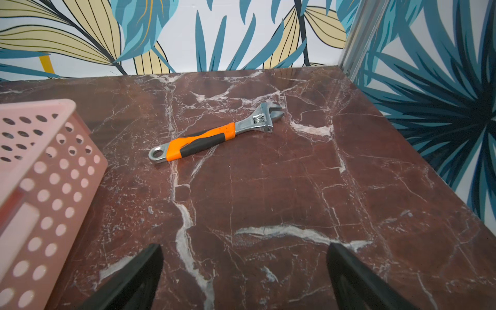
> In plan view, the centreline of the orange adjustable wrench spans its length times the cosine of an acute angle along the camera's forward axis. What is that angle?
Approx. 57°
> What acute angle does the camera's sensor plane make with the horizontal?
Approx. 40°
